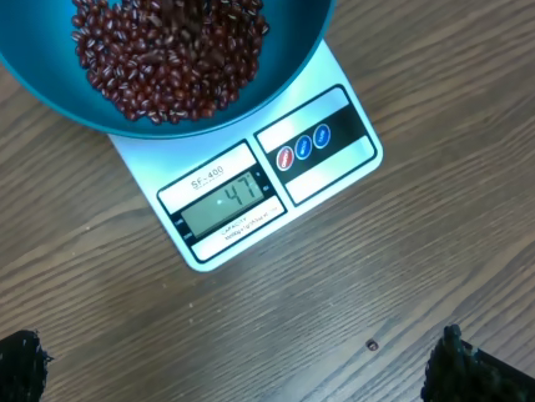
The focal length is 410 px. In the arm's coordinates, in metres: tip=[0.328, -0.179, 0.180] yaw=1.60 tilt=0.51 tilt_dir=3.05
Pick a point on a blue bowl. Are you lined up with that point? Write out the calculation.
Blue bowl: at (24, 13)
Where the gripper would land: (224, 272)
Gap right in the picture ~ -0.106 m
Gap up in the picture ~ 0.139 m
Picture right, in the arm's axes = (cos(yaw), sin(yaw)) = (cos(1.60), sin(1.60)) = (-0.029, 1.000)
Picture up, in the arm's axes = (-sin(yaw), cos(yaw)) = (-1.000, -0.029)
Move = gap right * picture right + gap up * picture up = -0.106 * (-0.029, 1.000) + 0.139 * (-1.000, -0.029) = (-0.136, -0.110) m
Goal = tip + move = (0.328, -0.179) + (-0.136, -0.110) = (0.192, -0.289) m
Length of the move = sqrt((-0.136)**2 + (-0.110)**2) = 0.175 m
Lined up (within 0.02 m)? 0.175 >= 0.02, so no
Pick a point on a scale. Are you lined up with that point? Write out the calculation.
Scale: at (232, 180)
Where the gripper would land: (224, 272)
Gap right in the picture ~ 0.005 m
Gap up in the picture ~ 0.061 m
Picture right, in the arm's axes = (cos(yaw), sin(yaw)) = (cos(1.60), sin(1.60)) = (-0.029, 1.000)
Picture up, in the arm's axes = (-sin(yaw), cos(yaw)) = (-1.000, -0.029)
Move = gap right * picture right + gap up * picture up = 0.005 * (-0.029, 1.000) + 0.061 * (-1.000, -0.029) = (-0.061, 0.003) m
Goal = tip + move = (0.328, -0.179) + (-0.061, 0.003) = (0.267, -0.176) m
Length of the move = sqrt((-0.061)**2 + 0.003**2) = 0.061 m
Lined up (within 0.02 m)? 0.061 >= 0.02, so no
